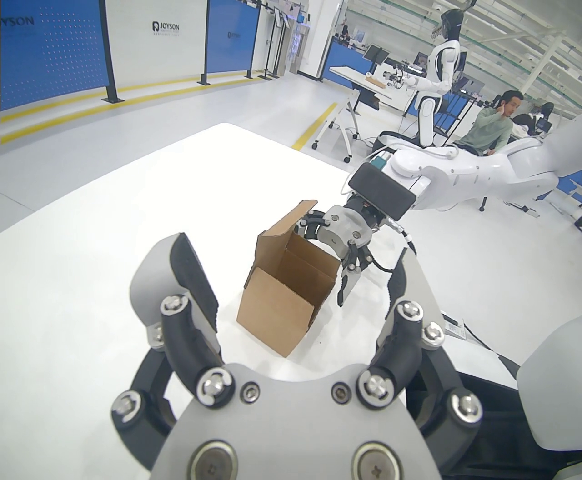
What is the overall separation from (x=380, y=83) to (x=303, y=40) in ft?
12.151

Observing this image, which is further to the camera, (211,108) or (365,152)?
(365,152)

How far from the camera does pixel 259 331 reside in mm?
263

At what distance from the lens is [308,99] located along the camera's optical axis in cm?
385.6

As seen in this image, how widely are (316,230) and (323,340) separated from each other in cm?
15.6

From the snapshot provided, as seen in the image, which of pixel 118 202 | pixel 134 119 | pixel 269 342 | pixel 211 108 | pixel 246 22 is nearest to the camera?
pixel 269 342

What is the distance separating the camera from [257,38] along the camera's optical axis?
337.6cm

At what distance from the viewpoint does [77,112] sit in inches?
62.63

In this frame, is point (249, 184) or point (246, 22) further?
point (246, 22)

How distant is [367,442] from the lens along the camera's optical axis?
0.156ft

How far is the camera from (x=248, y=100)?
9.648 ft

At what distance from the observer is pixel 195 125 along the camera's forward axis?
202.3 cm

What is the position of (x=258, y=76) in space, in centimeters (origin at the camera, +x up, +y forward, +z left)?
(312.2, 402.3, 74.9)

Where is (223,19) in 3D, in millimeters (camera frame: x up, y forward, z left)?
(2815, 2585, 941)

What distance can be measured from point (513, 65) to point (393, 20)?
2730 millimetres

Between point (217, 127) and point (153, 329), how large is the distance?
716 mm

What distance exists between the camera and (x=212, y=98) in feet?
8.581

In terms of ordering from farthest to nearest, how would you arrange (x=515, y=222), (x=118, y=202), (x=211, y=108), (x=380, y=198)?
(x=515, y=222) → (x=211, y=108) → (x=118, y=202) → (x=380, y=198)

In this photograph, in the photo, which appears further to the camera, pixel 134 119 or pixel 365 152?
pixel 365 152

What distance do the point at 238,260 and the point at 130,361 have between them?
18.3 cm

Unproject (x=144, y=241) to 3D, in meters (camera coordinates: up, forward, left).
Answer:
(-0.001, 0.321, 0.231)

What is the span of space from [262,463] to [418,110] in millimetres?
2837

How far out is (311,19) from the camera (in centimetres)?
411.4
